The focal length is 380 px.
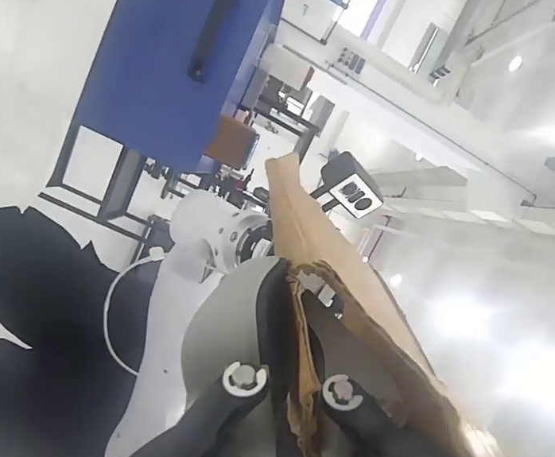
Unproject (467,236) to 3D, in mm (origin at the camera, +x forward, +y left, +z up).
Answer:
(6076, -3077, -112)

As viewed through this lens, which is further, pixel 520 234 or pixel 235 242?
pixel 520 234

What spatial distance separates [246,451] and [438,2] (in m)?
7.453

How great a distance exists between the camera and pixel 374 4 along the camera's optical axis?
240.67 inches

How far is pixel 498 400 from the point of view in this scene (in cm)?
443.2

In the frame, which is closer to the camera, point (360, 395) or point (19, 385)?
point (360, 395)

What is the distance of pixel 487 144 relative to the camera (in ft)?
19.801

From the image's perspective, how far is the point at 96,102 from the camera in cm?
59.3

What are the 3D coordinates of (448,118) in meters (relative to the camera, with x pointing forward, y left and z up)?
(6.084, -2.631, 1.697)

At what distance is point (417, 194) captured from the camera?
7208mm

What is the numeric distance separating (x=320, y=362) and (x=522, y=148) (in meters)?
6.897

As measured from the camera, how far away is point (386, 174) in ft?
24.563

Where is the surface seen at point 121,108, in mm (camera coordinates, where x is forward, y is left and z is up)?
(601, 230, 175)

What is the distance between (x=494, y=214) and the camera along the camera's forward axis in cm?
559.6

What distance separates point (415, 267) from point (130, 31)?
6614 millimetres

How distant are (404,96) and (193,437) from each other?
6.657m

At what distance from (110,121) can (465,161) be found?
6471mm

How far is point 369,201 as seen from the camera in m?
0.396

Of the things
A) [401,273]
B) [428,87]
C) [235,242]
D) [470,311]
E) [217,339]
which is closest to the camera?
[217,339]

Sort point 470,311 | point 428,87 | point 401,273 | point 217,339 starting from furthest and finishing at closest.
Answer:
point 401,273, point 428,87, point 470,311, point 217,339

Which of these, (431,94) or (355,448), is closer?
(355,448)

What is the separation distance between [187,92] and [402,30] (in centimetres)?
671.8

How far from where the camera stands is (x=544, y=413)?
3.981 meters
